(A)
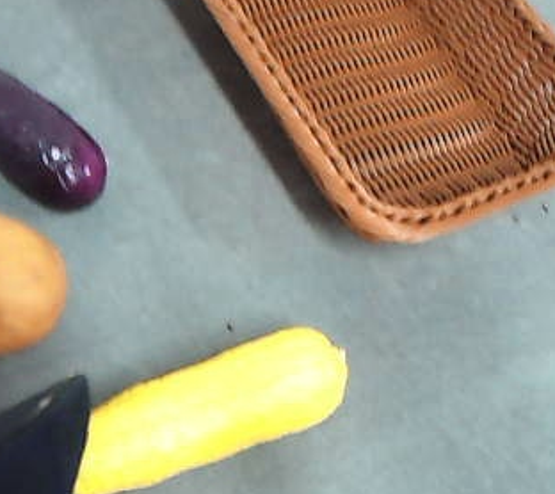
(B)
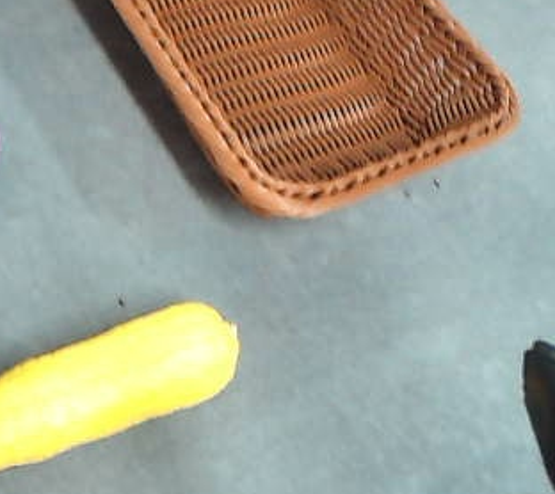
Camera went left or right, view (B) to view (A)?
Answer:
Left
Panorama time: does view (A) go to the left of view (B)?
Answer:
Yes
